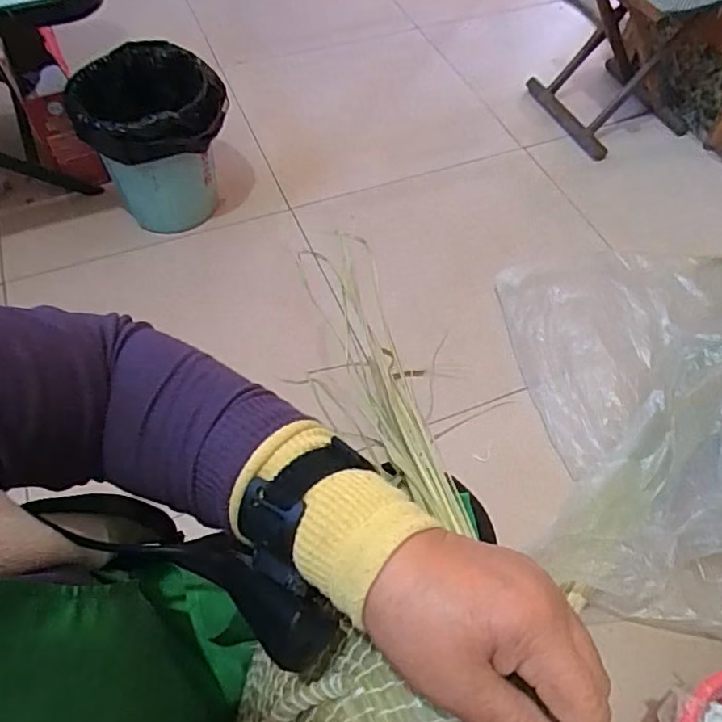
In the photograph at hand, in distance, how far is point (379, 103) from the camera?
63.82 inches

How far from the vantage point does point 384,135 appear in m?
1.566

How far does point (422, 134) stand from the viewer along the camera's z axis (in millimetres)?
1557

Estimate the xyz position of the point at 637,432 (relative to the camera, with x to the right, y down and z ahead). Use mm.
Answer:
(417, 108, 899)

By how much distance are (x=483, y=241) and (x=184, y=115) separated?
0.652m

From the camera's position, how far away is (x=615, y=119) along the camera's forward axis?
1503mm

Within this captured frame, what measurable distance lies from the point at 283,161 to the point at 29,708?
1454 mm

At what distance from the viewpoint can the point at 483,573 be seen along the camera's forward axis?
24.6 centimetres

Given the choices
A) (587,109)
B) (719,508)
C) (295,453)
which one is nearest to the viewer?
(295,453)

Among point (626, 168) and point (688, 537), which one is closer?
point (688, 537)

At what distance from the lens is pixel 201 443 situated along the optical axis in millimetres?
314

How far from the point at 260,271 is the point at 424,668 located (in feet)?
3.487

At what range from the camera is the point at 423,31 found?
1.779 m

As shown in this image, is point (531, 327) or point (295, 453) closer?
point (295, 453)

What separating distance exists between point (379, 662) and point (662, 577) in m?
0.666

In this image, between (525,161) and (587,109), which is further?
(587,109)

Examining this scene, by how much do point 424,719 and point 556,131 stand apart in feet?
4.995

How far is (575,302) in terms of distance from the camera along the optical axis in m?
1.093

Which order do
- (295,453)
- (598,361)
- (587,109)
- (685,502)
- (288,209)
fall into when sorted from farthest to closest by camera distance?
(587,109) → (288,209) → (598,361) → (685,502) → (295,453)

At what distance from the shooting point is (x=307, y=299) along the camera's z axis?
3.778 feet

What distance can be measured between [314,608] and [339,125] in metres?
1.505

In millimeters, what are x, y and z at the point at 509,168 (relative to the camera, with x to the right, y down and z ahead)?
(367, -477, 1475)

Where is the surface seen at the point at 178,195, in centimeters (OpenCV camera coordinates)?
(-36.8, -33.5, 120.5)
